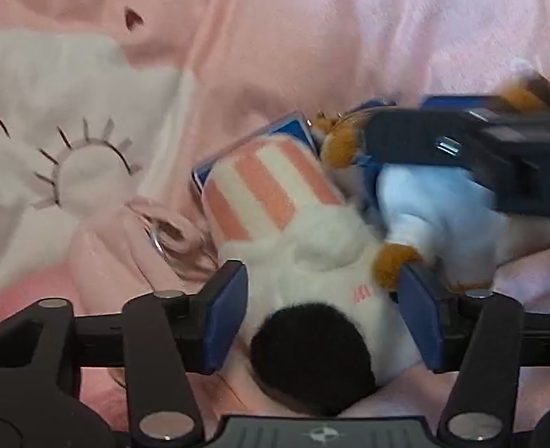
Going straight from the surface at column 174, row 263 to the surface at column 34, row 223 covers nine centimetres.
Looking at the surface at column 158, row 172 and the surface at column 174, row 263, the camera sits closer to the surface at column 174, row 263.
The direct distance between the surface at column 460, row 411 and the surface at column 297, row 20 works out to twenty-three centimetres.
